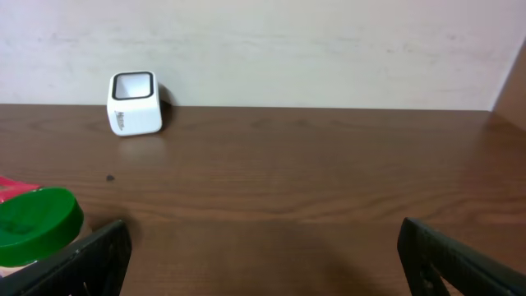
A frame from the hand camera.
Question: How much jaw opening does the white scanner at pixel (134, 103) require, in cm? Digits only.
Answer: 8.5

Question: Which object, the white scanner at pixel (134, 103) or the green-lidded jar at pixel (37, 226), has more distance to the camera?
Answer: white scanner

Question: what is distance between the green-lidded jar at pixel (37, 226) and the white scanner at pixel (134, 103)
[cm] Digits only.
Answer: 30.5

